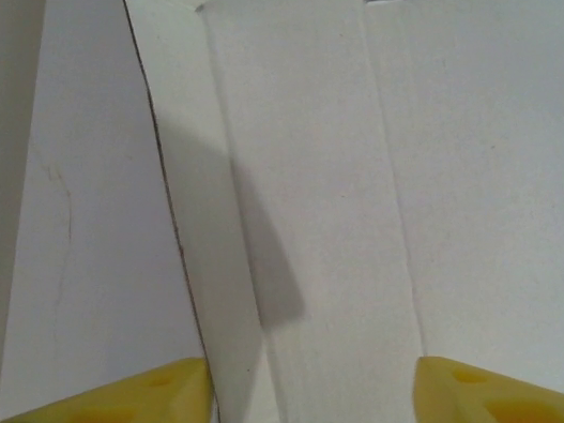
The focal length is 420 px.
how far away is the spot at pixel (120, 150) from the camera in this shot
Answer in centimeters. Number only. 30.8
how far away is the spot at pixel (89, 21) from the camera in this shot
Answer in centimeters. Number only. 34.7
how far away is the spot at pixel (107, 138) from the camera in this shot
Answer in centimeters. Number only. 31.7
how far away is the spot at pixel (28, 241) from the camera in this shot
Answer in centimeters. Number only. 34.7
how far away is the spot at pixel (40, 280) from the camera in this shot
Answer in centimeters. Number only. 33.2
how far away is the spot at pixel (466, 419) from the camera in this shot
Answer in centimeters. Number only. 6.4
